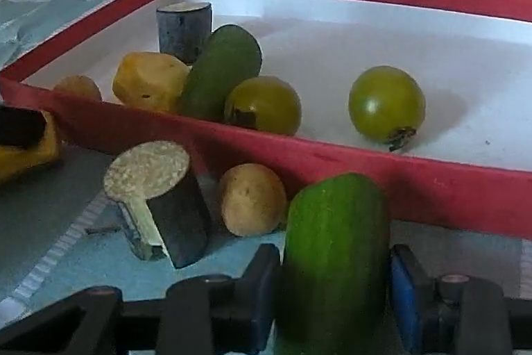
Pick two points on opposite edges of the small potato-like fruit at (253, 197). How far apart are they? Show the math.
Physical size ≈ 2.7 cm
Opposite edges: (253, 163), (253, 236)
Size in pixels = 236 − 163 = 73 px
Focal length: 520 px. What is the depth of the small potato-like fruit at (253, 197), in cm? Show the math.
Depth = focal length × physical size / size in pixels = 520 × 2.7 / 73 = 19.2 cm
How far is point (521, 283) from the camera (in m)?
0.17
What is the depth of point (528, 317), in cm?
8.4
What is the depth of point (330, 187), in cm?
14.3
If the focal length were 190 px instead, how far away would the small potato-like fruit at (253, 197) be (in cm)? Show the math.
Depth = focal length × physical size / size in pixels = 190 × 2.7 / 73 = 7.0 cm
